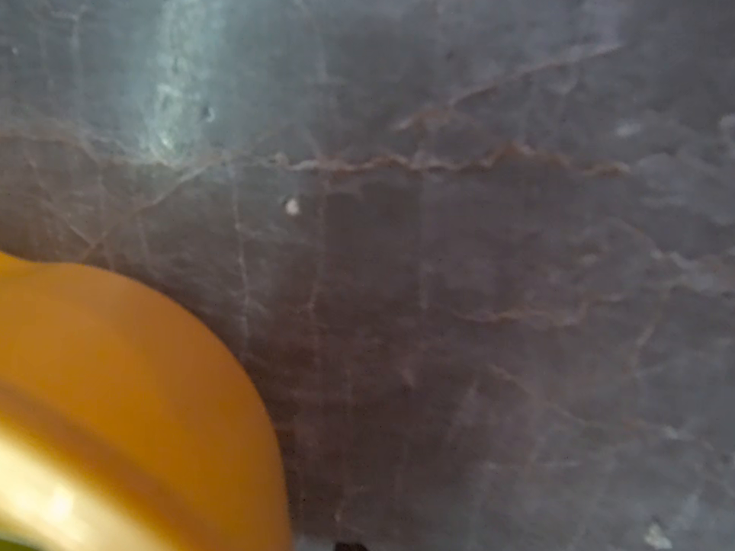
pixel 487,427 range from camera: 10.7 cm
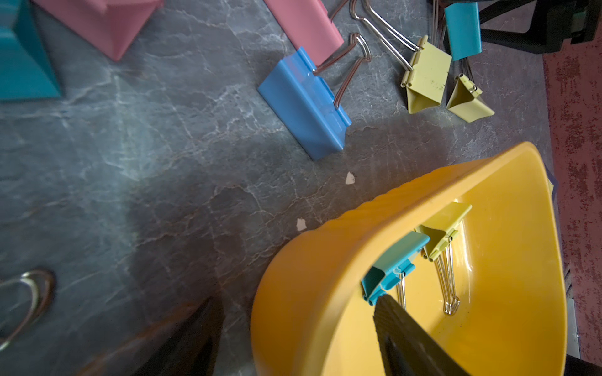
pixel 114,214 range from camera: 8.2 cm
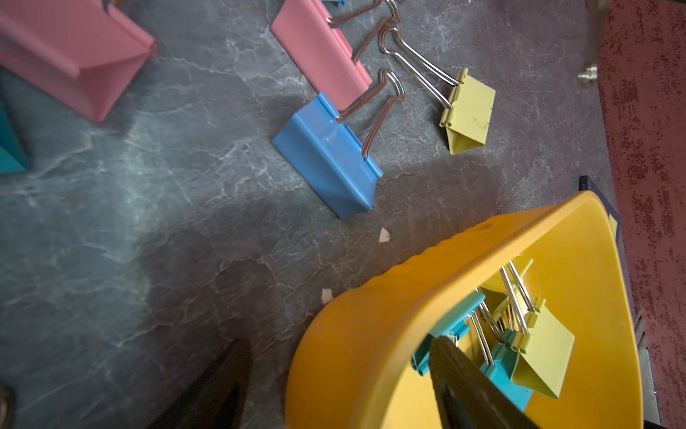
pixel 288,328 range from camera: 10.9 cm
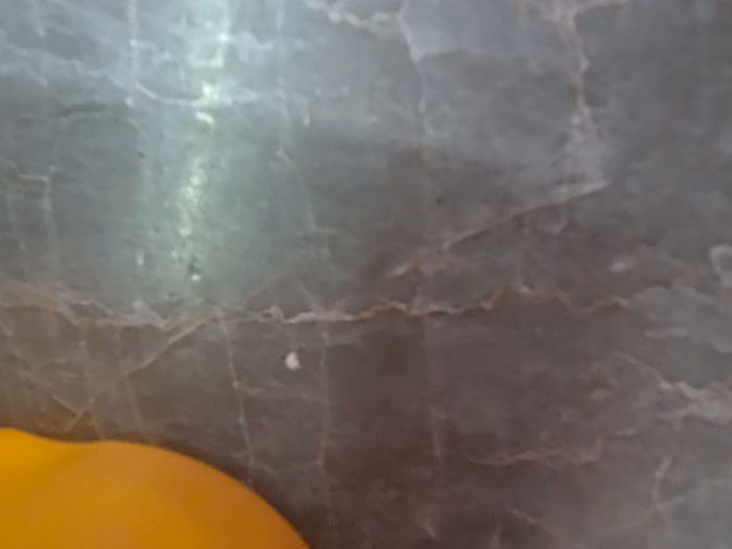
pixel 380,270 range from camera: 10.0 cm
